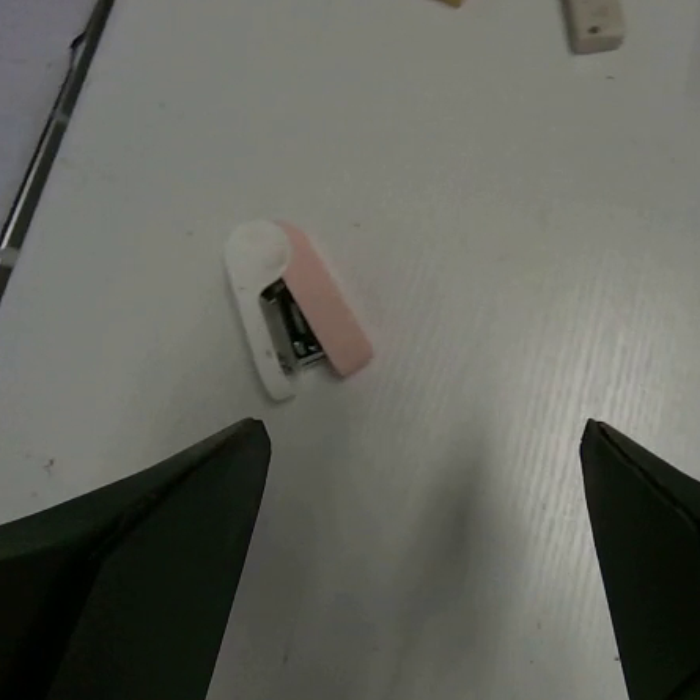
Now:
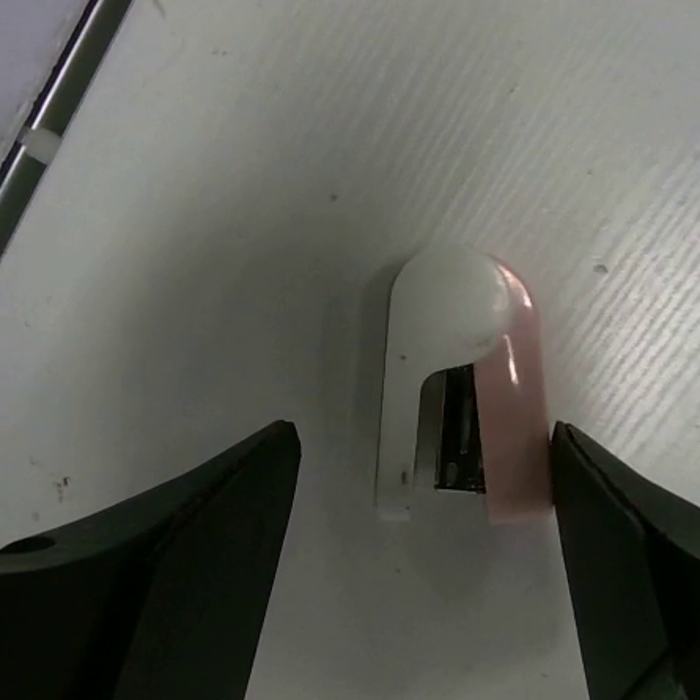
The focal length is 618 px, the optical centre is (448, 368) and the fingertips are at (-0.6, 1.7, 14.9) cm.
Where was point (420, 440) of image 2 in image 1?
[272, 334]
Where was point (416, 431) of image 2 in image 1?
[267, 330]
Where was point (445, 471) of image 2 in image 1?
[295, 348]
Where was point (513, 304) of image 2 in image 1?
[289, 236]
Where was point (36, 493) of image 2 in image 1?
[33, 477]
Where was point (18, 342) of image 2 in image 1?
[6, 378]
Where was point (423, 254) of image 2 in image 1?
[234, 230]
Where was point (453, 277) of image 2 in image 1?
[252, 233]
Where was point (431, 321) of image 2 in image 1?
[247, 261]
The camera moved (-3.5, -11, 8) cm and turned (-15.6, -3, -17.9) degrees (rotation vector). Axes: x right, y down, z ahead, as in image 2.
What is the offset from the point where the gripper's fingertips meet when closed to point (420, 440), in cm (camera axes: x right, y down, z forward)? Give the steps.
Match in image 1: (272, 334)
Lens distortion: small
Without the rotation = (272, 334) rotated by (15.6, 3, 17.9) degrees = (343, 111)
Shift in y = 111 - 440 = -329 px
Pixels from centre = 111 - 368 = -257 px
Depth = (focal length × move down - pixels from centre × move ahead) / shift = (618 × (-11) - (-257) × 8) / (-329) = (-6798 - (-2056)) / (-329) = -4742 / (-329) = 14.4 cm
Right of the camera = (x - centre x) × depth / focal length = (420 - 448) × 14.4 / 618 = -0.7 cm
Down from the camera = (y - centre y) × depth / focal length = (440 - 368) × 14.4 / 618 = 1.7 cm
Offset = (right, down, depth) - fingertips = (-0.7, 1.7, 14.4) - (-0.6, 1.7, 14.9) = (-0.1, 0.0, -0.5) cm
Would the fingertips close on that exact spot? yes
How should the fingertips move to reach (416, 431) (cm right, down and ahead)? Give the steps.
Match in image 1: (267, 330)
Lens distortion: small
Without the rotation = (267, 330) rotated by (15.6, 3, 17.9) degrees = (339, 105)
Shift in y = 105 - 431 = -326 px
Pixels from centre = 105 - 368 = -263 px
Depth = (focal length × move down - pixels from centre × move ahead) / shift = (618 × (-11) - (-263) × 8) / (-326) = (-6798 - (-2104)) / (-326) = -4694 / (-326) = 14.4 cm
Right of the camera = (x - centre x) × depth / focal length = (416 - 448) × 14.4 / 618 = -0.7 cm
Down from the camera = (y - centre y) × depth / focal length = (431 - 368) × 14.4 / 618 = 1.5 cm
Offset = (right, down, depth) - fingertips = (-0.7, 1.5, 14.4) - (-0.6, 1.7, 14.9) = (-0.1, -0.2, -0.5) cm
Would the fingertips close on that exact spot? yes
